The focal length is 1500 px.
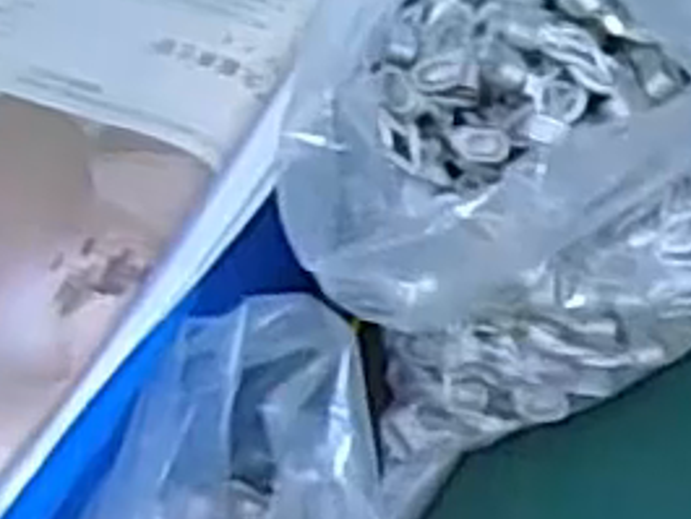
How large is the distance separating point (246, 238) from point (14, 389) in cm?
7.7

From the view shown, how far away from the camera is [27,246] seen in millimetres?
423

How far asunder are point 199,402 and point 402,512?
7.5 centimetres

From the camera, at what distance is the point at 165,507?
42.0cm

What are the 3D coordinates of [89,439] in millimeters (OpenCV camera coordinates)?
(-67, 48, 408)

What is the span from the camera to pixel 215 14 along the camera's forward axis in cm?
45.6

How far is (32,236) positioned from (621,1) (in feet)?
0.582

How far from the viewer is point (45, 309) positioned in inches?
16.18

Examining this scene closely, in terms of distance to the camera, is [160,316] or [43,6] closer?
[160,316]

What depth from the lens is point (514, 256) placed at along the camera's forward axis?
0.416 meters

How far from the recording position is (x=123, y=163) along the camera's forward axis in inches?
17.07

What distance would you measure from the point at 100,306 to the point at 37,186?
4.6 cm

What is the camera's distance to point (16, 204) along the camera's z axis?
17.06 inches

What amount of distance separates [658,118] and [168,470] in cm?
17.0

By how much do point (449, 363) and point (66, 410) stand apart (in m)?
0.113

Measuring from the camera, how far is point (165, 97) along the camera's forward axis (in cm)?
44.2

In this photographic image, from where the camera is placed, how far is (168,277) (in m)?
0.421

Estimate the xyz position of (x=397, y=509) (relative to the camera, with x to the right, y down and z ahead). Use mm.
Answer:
(16, 76, 455)

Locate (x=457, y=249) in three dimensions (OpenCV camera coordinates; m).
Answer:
(0.031, -0.003, 0.413)

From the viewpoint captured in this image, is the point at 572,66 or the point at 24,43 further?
the point at 24,43
